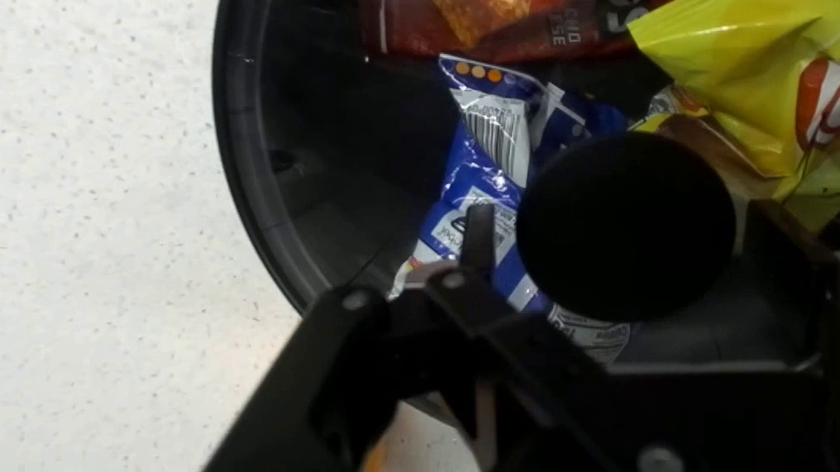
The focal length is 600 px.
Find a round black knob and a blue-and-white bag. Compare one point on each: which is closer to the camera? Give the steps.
Round black knob: pixel (625, 228), depth ≈ 14.9 cm
Blue-and-white bag: pixel (493, 183), depth ≈ 24.1 cm
Depths: 14.9 < 24.1
Closer: round black knob
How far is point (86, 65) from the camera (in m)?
0.282
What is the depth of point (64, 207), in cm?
31.0
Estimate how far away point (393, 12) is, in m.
0.232
